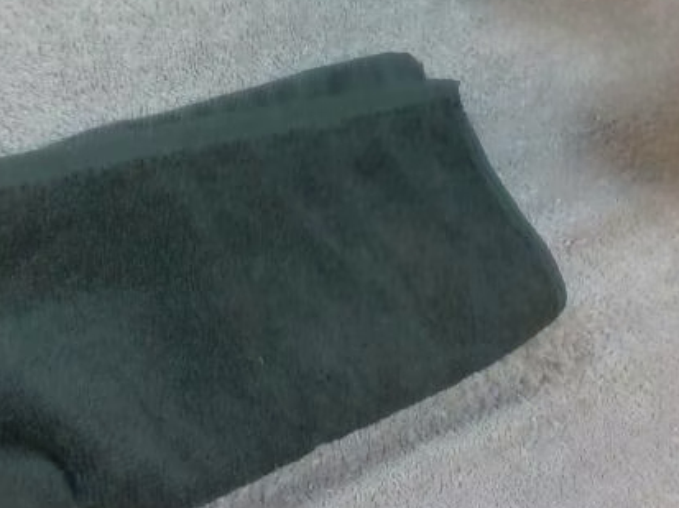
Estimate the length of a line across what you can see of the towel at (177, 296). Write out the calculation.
Real size ≈ 14.3 cm
Opposite edges: (125, 124), (236, 485)
Size in pixels = √((236 − 125)² + (485 − 124)²) = 378 px
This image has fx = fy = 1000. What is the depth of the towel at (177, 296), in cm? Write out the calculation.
Depth = focal length × real size ÷ size in pixels = 1000 × 14.3 ÷ 378 = 37.8 cm
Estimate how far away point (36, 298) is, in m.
0.348
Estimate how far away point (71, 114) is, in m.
0.374
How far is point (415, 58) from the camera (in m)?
0.463
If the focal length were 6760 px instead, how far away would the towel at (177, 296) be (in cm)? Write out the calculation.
Depth = focal length × real size ÷ size in pixels = 6760 × 14.3 ÷ 378 = 255.7 cm
